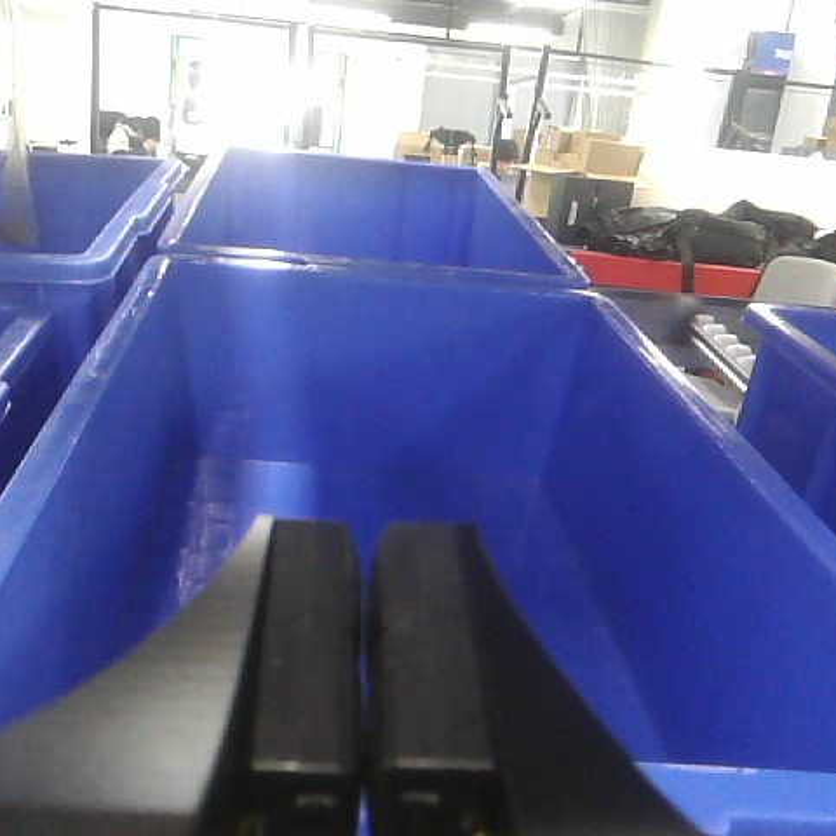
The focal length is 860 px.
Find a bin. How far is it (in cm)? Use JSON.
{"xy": [296, 208], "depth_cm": 106.8}
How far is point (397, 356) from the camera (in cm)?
67.1
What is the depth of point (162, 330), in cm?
59.3
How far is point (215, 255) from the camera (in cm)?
65.5
